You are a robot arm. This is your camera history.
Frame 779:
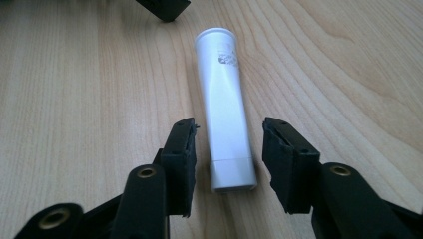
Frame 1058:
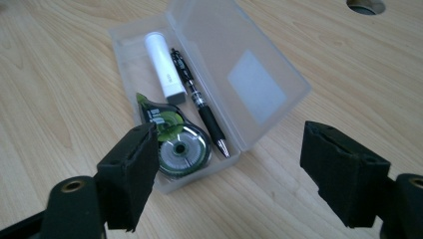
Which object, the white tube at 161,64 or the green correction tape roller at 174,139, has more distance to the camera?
white tube

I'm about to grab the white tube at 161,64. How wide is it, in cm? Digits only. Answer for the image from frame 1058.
2.0

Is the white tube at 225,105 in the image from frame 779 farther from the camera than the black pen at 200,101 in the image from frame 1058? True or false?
false

